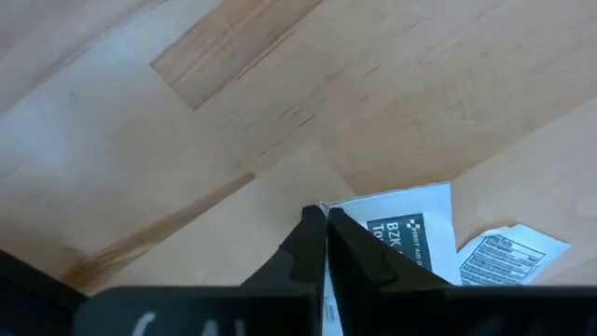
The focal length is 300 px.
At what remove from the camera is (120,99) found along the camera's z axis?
0.079 meters

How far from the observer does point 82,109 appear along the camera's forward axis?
7.9cm

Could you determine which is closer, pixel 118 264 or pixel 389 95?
pixel 389 95

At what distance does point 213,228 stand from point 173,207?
1.5 centimetres

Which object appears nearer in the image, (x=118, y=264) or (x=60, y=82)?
(x=60, y=82)

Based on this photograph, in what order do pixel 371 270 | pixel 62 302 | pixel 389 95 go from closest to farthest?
pixel 371 270 < pixel 389 95 < pixel 62 302

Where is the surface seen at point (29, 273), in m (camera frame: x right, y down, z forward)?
(-0.093, 0.035, 0.102)

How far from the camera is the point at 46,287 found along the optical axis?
0.105 metres

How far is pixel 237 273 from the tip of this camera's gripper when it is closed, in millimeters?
41

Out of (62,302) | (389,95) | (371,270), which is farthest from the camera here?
(62,302)

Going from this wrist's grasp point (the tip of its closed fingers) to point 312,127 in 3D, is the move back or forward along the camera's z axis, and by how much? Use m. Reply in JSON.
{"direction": "back", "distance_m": 0.022}

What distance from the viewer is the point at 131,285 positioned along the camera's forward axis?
0.115m

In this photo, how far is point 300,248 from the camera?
0.071 m

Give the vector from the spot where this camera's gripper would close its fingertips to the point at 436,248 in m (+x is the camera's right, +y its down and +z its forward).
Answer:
(0.043, 0.011, 0.009)

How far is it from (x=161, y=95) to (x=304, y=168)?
1.77 inches

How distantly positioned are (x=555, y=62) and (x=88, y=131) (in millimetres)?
130

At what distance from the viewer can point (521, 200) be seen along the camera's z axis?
0.108 metres

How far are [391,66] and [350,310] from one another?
2.47 inches

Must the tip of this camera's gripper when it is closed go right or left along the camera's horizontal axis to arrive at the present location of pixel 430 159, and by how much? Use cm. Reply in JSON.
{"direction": "right", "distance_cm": 3.1}

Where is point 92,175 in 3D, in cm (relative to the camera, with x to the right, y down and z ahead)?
(-6.2, 0.1, 9.0)

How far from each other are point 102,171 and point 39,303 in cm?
5.8

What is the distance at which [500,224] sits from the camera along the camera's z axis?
11.4 centimetres

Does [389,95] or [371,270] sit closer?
[371,270]

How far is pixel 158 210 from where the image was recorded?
9.9cm

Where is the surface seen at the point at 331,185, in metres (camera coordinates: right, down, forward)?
(0.010, 0.004, 0.099)

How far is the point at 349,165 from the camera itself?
0.095 metres

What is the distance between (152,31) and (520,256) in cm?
15.3
